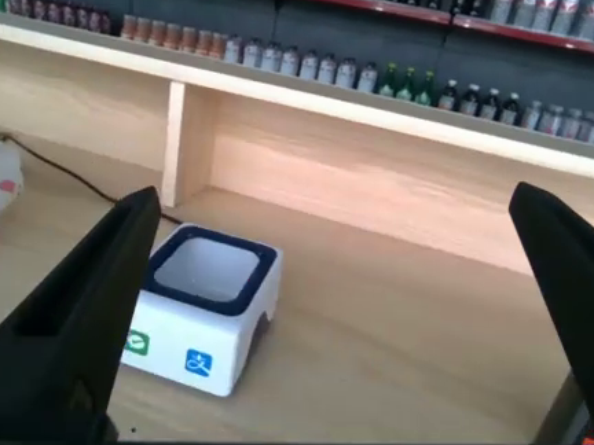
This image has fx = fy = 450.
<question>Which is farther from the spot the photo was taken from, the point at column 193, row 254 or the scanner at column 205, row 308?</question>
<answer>the point at column 193, row 254</answer>
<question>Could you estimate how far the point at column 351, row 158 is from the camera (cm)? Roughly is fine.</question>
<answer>60 cm from the camera.</answer>
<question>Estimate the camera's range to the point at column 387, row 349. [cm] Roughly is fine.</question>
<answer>The camera is 40 cm from the point at column 387, row 349.</answer>
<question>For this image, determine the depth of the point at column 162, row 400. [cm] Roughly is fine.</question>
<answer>It's roughly 31 cm from the lens.</answer>
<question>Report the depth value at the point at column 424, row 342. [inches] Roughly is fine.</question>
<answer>17 in from the camera.</answer>
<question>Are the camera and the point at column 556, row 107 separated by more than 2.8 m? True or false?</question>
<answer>False.</answer>
